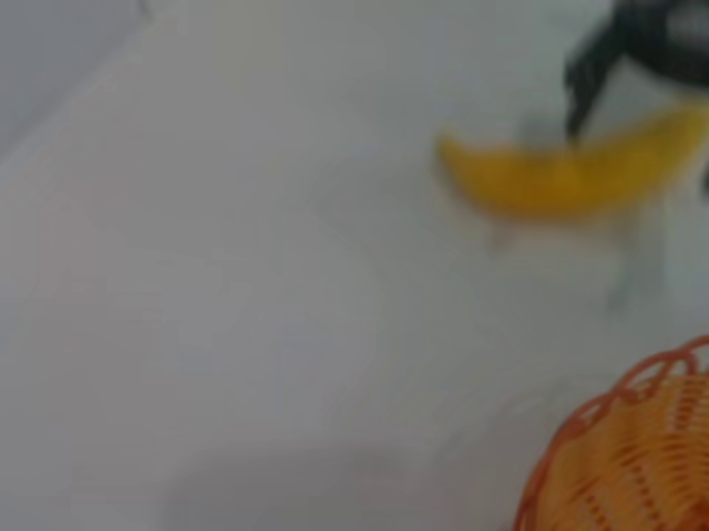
- Give the depth of the surface at (259, 333) relative to the camera.
a: 11 centimetres b: 20 centimetres c: 37 centimetres
- c
- Which is the more distant of the surface at (40, 320) and the surface at (45, 65)?
a: the surface at (40, 320) b: the surface at (45, 65)
- b
- Which would the camera see as farther away: the surface at (308, 28) or the surface at (404, 175)?
a: the surface at (308, 28) b: the surface at (404, 175)
- a
- What's the distance from my viewpoint to the surface at (677, 243)?
a: 173 centimetres b: 41 centimetres c: 85 centimetres d: 20 centimetres
- b
- Need depth of the surface at (465, 241) from the camera.
a: 29 centimetres b: 42 centimetres
- b
- Estimate the distance that separates the surface at (465, 241) and the surface at (45, 65).
a: 18 centimetres b: 53 centimetres c: 31 centimetres
- c
- Length of the straight line joining the surface at (40, 320) and the surface at (677, 243)?
a: 19 centimetres b: 37 centimetres c: 10 centimetres
- b
